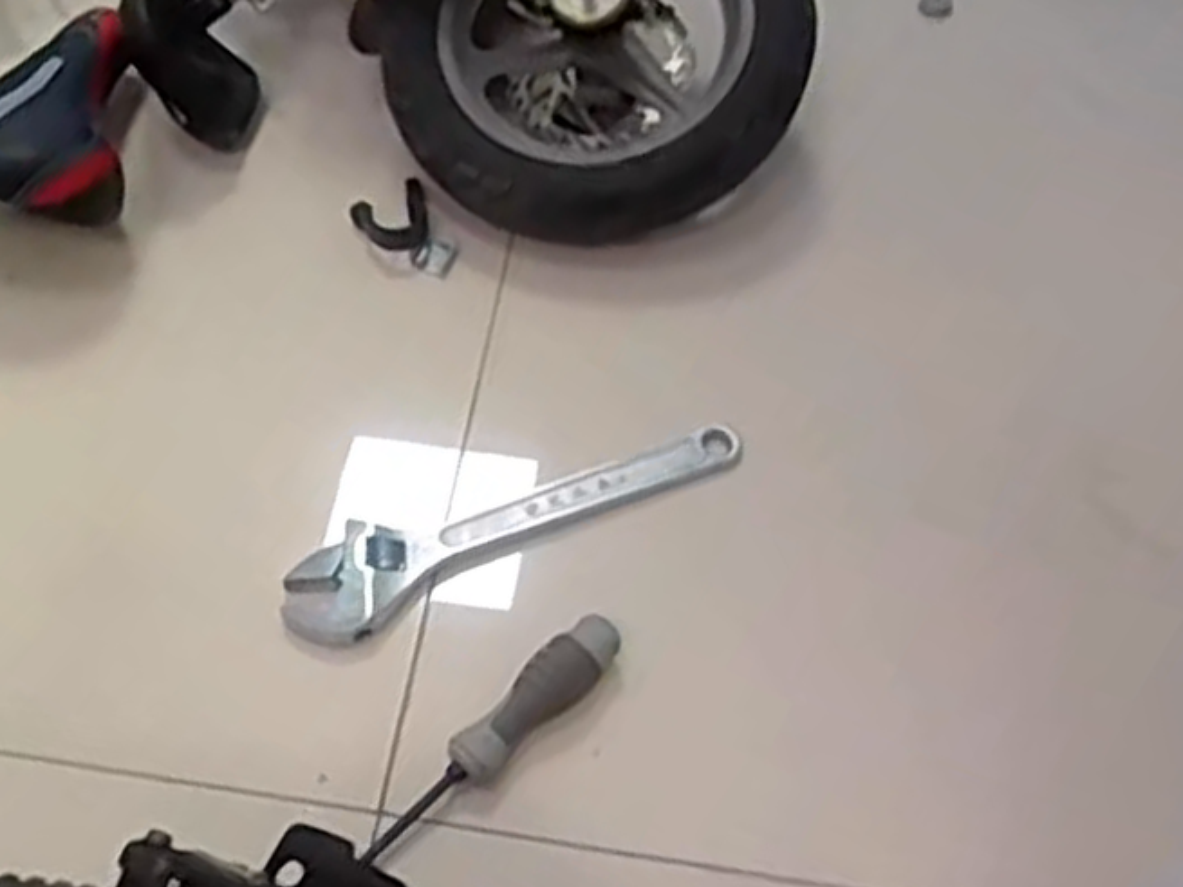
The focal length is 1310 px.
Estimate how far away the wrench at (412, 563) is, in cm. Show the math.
Edge pixels: (288, 631), (726, 426)
True size parallel to the image plane ≈ 29.0 cm
Apparent size = √((726 - 288)² + (631 - 426)²) = 484 px
Distance = focal length · true size / apparent size = 1310 · 29.0 / 484 = 78.5 cm
